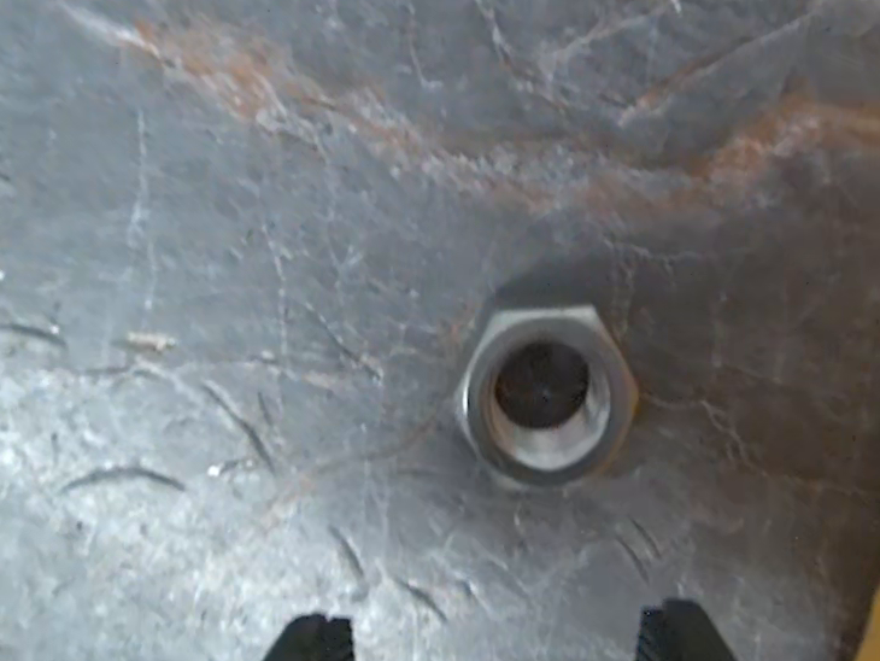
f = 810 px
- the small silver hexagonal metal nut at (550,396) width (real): 1 inch
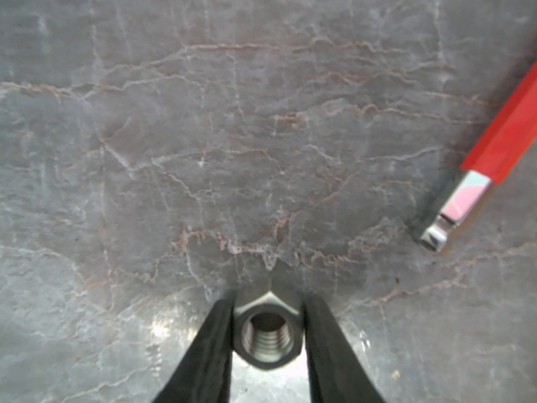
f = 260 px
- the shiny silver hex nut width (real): 1 inch
